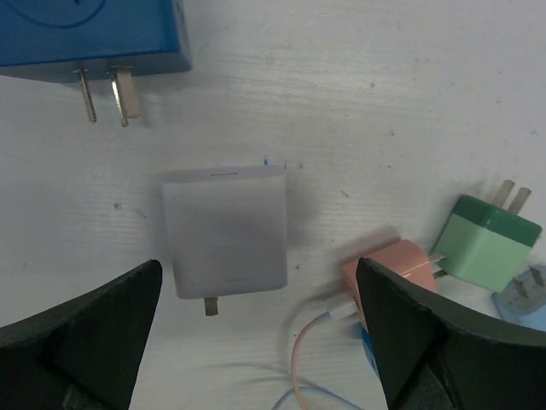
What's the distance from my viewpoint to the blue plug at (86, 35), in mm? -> 94 millimeters
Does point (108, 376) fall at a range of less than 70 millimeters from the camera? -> no
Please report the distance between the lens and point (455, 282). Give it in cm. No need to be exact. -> 21 centimeters
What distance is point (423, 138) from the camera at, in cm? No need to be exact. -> 18 centimeters
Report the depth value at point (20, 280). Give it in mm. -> 168 millimeters
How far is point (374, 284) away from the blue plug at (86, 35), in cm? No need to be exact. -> 12 centimeters
